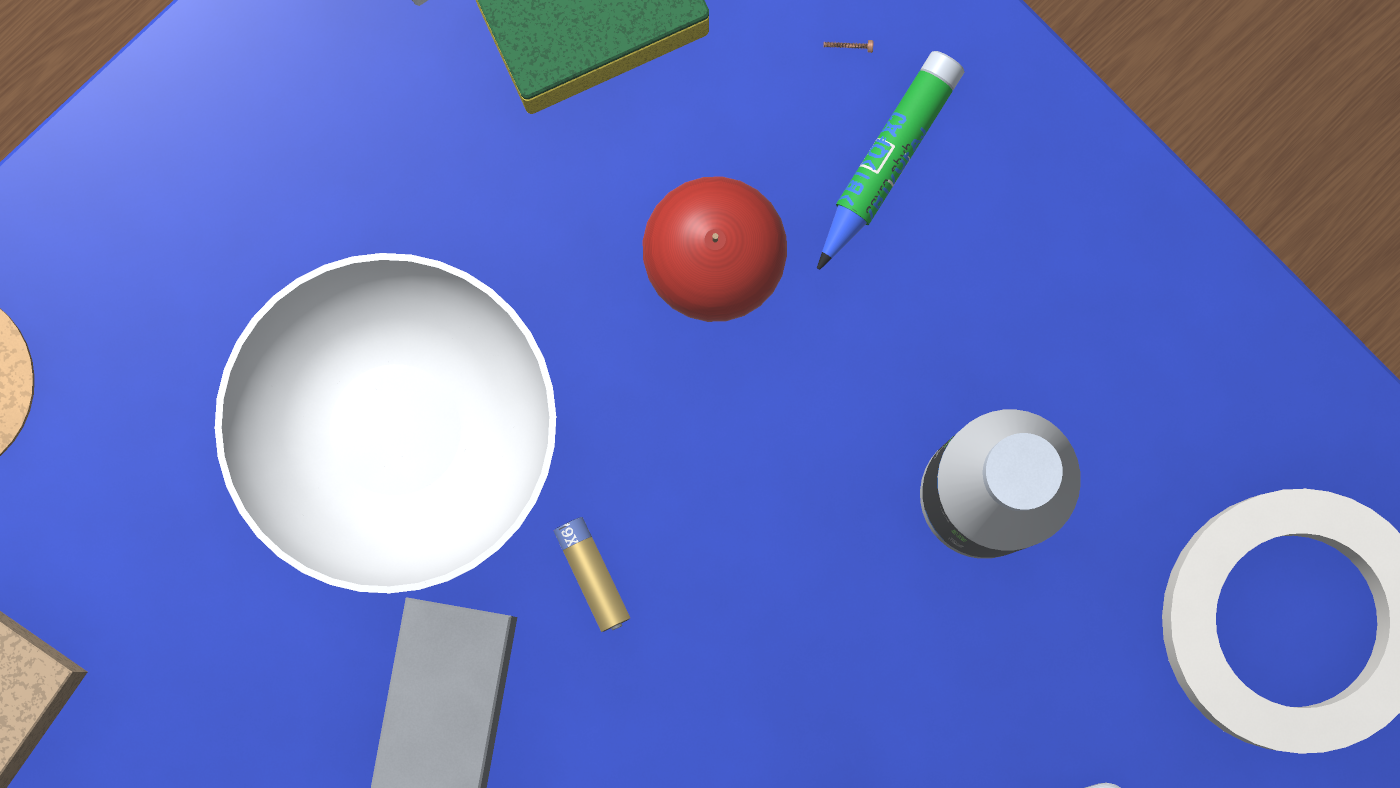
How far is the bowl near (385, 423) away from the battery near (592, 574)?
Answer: 0.12 m
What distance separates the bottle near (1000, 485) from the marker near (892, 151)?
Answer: 0.21 m
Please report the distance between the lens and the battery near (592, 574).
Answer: 1.27 m
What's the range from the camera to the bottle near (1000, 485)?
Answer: 1.13 m
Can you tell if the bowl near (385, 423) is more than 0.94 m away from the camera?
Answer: yes
